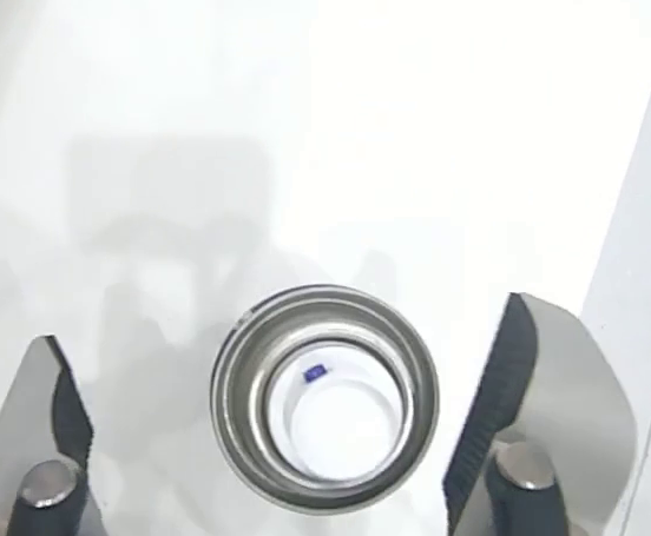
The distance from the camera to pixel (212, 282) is 7.8 inches.
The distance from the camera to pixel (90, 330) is 7.5 inches.
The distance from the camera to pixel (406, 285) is 8.1 inches.
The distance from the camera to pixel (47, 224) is 7.5 inches.
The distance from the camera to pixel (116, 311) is 7.6 inches.
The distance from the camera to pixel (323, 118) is 8.0 inches.
